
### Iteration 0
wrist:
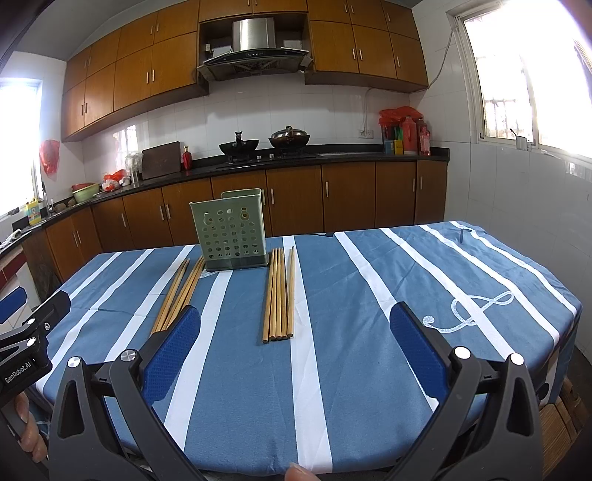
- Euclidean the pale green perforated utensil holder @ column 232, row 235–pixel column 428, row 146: 186.2cm
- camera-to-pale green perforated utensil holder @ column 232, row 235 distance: 40.8cm
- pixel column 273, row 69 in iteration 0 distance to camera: 155.1cm
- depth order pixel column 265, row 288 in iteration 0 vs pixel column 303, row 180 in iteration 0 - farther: Pixel column 303, row 180 in iteration 0

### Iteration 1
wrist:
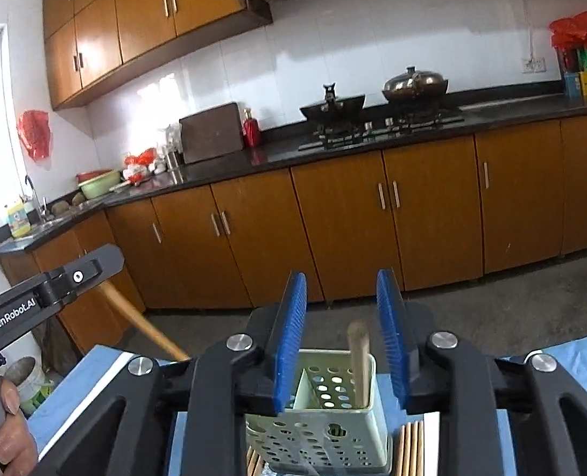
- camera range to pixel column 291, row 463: 28.2cm
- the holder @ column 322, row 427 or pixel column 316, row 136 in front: The holder @ column 322, row 427
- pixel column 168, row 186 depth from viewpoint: 149.5cm

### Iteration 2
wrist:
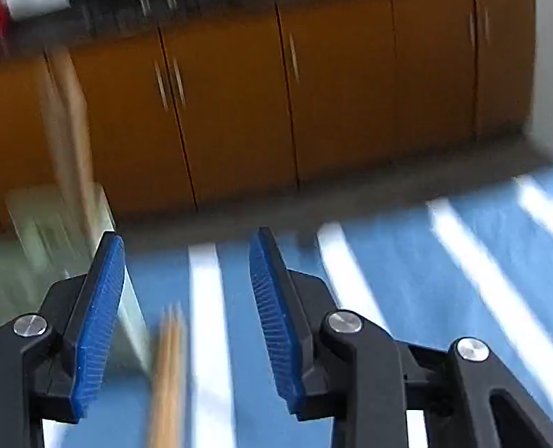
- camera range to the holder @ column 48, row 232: 27.6cm
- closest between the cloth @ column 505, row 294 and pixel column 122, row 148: The cloth @ column 505, row 294

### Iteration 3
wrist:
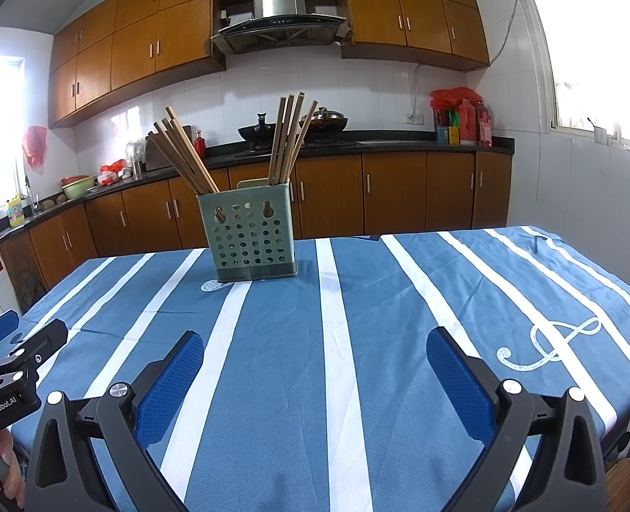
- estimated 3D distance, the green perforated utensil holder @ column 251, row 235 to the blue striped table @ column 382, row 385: 26.3cm
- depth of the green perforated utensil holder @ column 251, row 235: 37.5cm
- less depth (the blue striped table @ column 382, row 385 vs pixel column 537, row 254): The blue striped table @ column 382, row 385
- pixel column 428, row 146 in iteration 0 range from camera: 157.2cm
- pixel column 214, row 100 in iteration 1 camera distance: 183.3cm
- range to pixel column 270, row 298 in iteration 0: 33.4cm
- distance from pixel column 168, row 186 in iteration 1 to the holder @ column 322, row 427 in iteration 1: 146.0cm
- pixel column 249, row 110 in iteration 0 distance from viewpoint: 174.7cm
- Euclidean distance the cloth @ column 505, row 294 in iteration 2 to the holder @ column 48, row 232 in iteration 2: 38.7cm
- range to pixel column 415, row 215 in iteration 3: 157.3cm
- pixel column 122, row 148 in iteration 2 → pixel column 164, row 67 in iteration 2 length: 31.0cm
